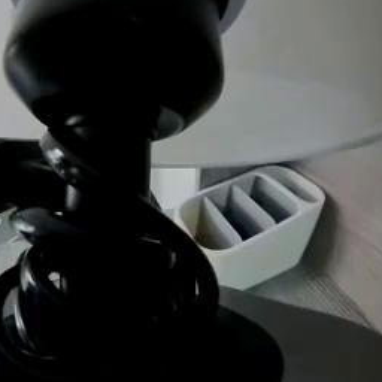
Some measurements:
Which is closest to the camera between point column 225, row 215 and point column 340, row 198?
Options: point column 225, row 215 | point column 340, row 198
point column 340, row 198
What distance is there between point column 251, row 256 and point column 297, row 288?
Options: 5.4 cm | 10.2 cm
10.2 cm
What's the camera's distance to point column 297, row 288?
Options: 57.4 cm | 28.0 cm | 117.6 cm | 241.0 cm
28.0 cm
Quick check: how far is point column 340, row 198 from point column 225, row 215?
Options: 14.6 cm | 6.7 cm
14.6 cm
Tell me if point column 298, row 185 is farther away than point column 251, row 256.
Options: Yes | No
Yes
